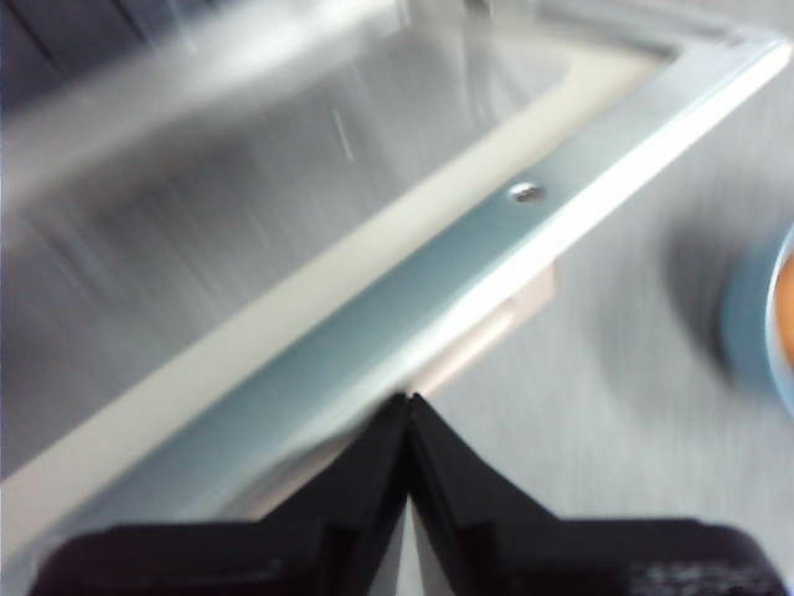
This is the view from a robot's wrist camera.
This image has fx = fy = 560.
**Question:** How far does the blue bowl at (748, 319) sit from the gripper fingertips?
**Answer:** about 253 mm

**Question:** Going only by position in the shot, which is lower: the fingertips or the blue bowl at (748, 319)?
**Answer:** the fingertips

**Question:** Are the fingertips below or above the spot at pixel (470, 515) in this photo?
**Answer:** above

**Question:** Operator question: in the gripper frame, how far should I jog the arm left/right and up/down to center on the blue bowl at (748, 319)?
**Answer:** 180 mm to the right, 44 mm down

